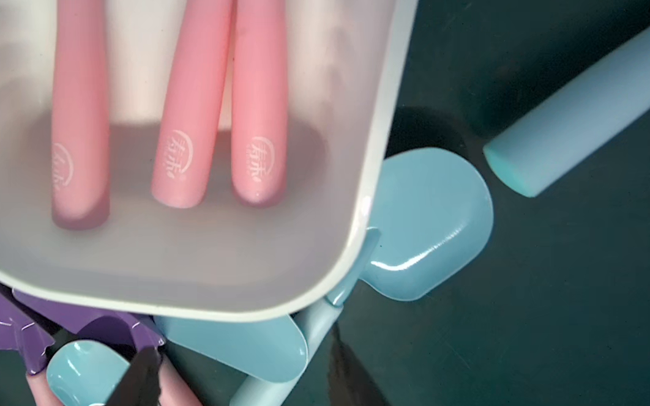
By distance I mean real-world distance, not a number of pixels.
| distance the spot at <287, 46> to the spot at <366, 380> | 4.9 inches |
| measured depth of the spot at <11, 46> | 5.8 inches |
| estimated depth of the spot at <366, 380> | 3.6 inches |
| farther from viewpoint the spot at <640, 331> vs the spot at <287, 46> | the spot at <640, 331> |
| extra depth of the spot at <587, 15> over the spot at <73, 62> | 1.5 inches |
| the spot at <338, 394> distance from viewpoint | 3.9 inches |
